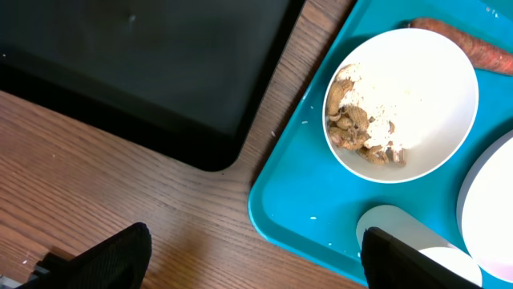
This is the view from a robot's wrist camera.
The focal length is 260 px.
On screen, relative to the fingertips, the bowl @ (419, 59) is higher.
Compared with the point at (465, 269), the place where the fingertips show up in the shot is higher.
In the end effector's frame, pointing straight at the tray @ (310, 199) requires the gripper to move down.
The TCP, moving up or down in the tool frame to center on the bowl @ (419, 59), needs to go 42 millimetres up.
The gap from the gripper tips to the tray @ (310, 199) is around 186 millimetres.
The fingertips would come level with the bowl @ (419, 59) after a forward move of 146 millimetres.
